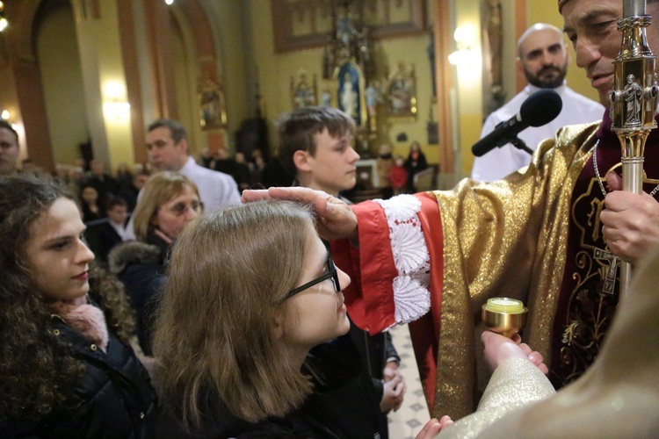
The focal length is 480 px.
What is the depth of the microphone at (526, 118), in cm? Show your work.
Opposite edges: (476, 157), (552, 89)
Real size across the view ≈ 32.1 cm
Size in pixels = √((552 − 476)² + (157 − 89)²) = 102 px
Depth = focal length × real size / size in pixels = 480 × 32.1 / 102 = 151.1 cm
